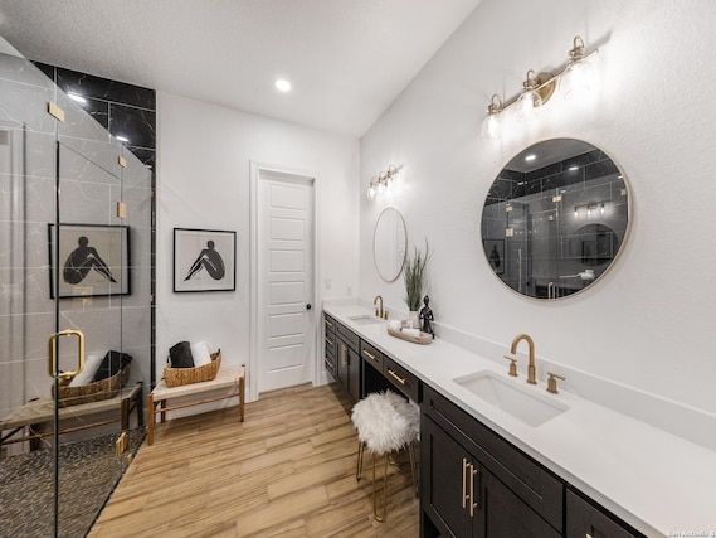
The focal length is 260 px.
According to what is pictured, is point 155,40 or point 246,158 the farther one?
point 246,158

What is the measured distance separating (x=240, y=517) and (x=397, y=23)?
3204 mm

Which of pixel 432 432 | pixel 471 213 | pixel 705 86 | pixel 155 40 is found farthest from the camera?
pixel 155 40

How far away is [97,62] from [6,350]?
221cm

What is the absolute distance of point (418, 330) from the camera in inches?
75.1

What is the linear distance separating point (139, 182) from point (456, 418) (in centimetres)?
306

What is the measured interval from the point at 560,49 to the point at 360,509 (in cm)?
266

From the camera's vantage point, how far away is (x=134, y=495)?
174cm

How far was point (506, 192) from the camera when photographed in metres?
1.41

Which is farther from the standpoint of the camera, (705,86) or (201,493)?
(201,493)

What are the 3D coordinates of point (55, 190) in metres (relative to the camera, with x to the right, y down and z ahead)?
(-1.66, -0.43, 1.56)

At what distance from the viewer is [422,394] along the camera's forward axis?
4.47 feet

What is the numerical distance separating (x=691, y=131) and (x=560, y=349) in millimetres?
931

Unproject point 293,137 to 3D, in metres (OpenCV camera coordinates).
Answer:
(-0.70, -1.48, 3.00)

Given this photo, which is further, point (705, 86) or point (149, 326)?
point (149, 326)

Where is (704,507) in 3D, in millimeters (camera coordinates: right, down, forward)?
(810, 554, 556)

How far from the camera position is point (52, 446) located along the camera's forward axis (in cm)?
149

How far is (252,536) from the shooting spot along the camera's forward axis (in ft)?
4.69

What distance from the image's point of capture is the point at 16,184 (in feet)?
4.79

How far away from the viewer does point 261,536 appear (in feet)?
4.68

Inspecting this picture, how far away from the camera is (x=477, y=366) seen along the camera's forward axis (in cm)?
143

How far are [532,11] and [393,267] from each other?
1896 millimetres

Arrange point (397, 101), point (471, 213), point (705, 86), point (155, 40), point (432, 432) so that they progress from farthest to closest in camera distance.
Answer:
point (397, 101), point (155, 40), point (471, 213), point (432, 432), point (705, 86)
